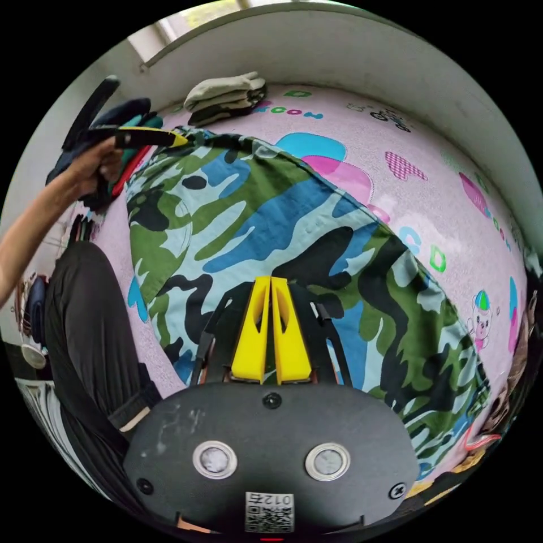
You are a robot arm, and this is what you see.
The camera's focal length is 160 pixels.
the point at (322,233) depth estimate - 21.0 centimetres.
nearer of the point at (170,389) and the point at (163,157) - The point at (170,389).
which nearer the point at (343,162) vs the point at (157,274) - The point at (157,274).
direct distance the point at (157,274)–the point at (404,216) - 42.4 centimetres.
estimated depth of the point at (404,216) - 20.7 centimetres.
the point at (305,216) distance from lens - 21.7 centimetres.
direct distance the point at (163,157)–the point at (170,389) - 55.7 centimetres.
